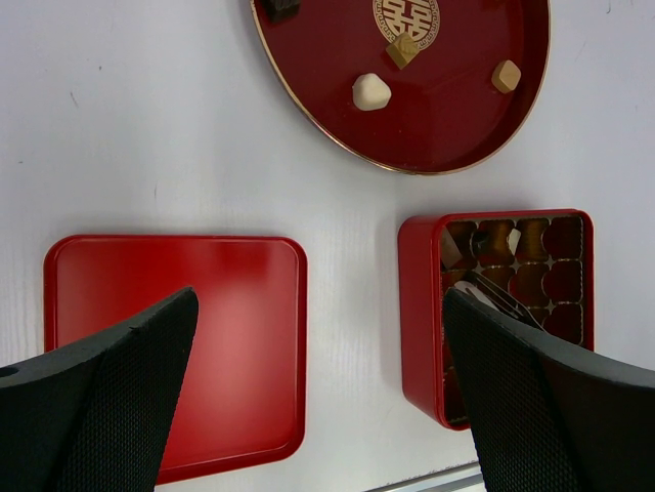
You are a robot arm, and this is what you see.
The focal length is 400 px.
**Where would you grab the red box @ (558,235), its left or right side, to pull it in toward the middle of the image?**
Left.

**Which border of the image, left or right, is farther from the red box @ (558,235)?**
Left.

